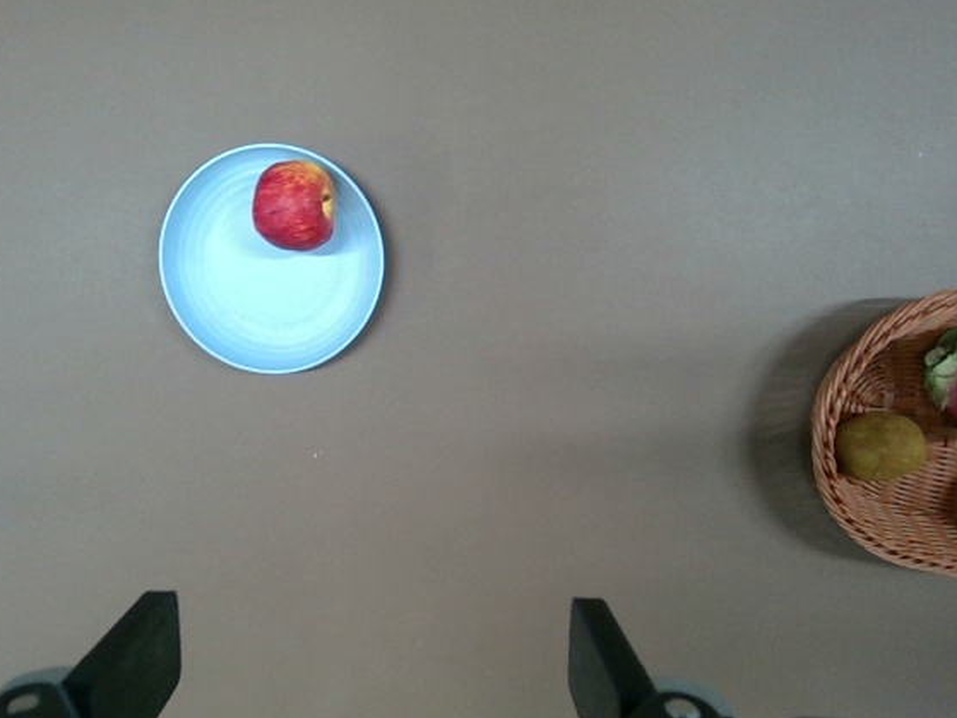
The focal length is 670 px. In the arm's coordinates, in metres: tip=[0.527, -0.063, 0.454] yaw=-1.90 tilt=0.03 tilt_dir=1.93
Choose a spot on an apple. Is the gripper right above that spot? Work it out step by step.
Apple: at (293, 196)
Spot straight below the gripper: (419, 398)
Error right in the picture ≈ -0.097 m
Error up in the picture ≈ 0.177 m
Picture right, in the arm's axes = (cos(yaw), sin(yaw)) = (cos(-1.90), sin(-1.90)) = (-0.323, -0.946)
Picture up, in the arm's axes = (-sin(yaw), cos(yaw)) = (0.946, -0.323)
Move = error right * picture right + error up * picture up = -0.097 * (-0.323, -0.946) + 0.177 * (0.946, -0.323) = (0.199, 0.035) m
New position = tip + move = (0.527, -0.063) + (0.199, 0.035) = (0.726, -0.028) m
Distance to move = sqrt(0.199^2 + 0.035^2) = 0.202 m
Lined up (within 0.02 m)? 0.202 >= 0.02, so no
